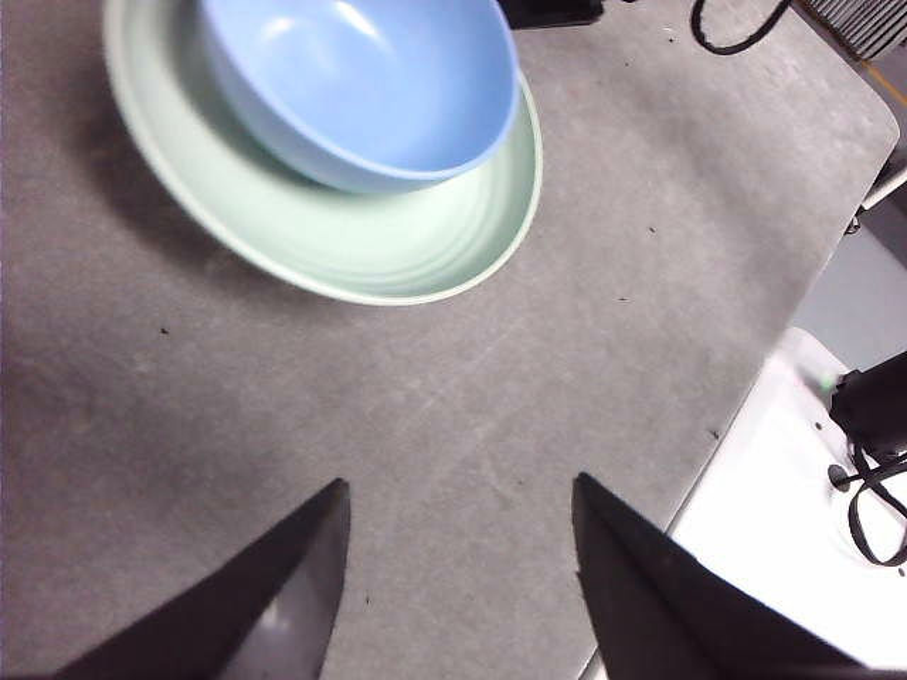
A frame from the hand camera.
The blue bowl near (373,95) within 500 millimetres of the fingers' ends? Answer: Yes
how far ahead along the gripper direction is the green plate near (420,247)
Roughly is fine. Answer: Approx. 264 millimetres
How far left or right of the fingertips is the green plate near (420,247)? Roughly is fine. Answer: Left 27 millimetres
